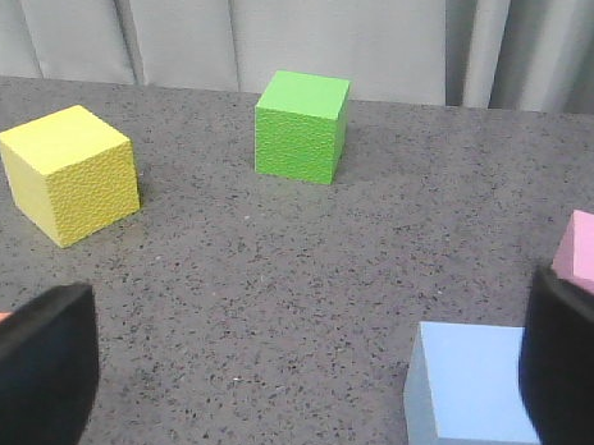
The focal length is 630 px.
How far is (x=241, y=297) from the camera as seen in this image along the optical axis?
391 millimetres

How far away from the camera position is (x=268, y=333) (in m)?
0.371

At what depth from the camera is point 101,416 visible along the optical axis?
0.328m

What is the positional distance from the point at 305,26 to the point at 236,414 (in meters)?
0.351

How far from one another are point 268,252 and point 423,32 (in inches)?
10.10

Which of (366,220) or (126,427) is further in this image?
(366,220)

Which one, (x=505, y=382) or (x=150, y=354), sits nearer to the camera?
(x=505, y=382)

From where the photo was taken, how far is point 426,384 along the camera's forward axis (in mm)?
284

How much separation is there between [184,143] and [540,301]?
17.62 inches

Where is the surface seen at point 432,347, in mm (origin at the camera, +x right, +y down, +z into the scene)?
(62, 57, 294)

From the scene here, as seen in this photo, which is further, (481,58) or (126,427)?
(481,58)

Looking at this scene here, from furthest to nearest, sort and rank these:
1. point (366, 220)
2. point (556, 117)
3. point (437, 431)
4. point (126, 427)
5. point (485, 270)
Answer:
point (556, 117)
point (366, 220)
point (485, 270)
point (126, 427)
point (437, 431)

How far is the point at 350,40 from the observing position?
1.805 feet

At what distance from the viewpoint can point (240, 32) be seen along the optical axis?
0.560 metres

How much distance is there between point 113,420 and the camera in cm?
32.7

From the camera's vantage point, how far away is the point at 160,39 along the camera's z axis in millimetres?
549

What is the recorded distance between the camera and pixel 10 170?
418 mm

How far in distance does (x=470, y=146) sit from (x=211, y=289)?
265 millimetres

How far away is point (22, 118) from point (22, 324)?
1.647ft

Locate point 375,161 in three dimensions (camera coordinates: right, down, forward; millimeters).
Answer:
(64, -50, 509)

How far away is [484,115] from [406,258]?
8.58 inches

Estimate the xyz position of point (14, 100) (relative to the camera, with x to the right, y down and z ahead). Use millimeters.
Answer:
(-248, -108, 555)

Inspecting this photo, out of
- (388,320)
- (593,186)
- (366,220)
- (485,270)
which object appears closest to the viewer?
(388,320)
